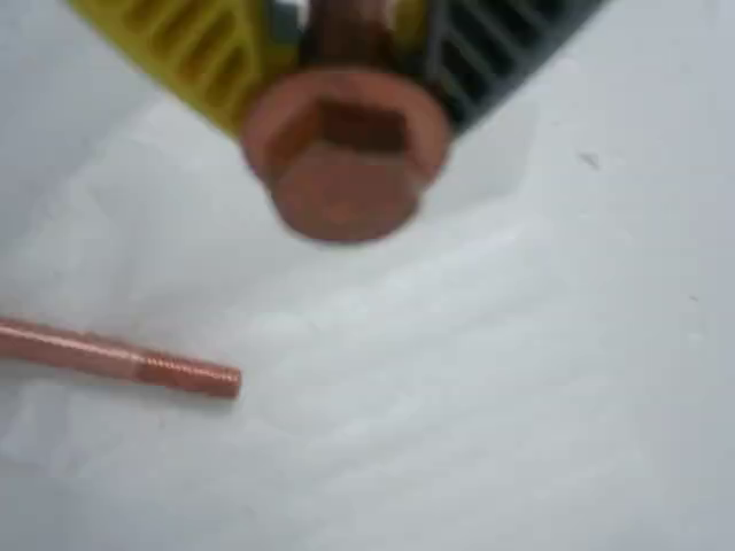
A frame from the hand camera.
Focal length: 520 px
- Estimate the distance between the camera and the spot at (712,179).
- Depth: 0.245m.
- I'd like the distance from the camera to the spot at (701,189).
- I'd estimate 0.246m.
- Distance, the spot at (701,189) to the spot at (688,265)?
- roughly 0.036m
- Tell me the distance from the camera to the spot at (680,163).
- It's roughly 0.247m from the lens.
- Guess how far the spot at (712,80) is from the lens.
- Maybe 0.241m.
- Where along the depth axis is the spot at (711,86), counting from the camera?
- 0.242m.
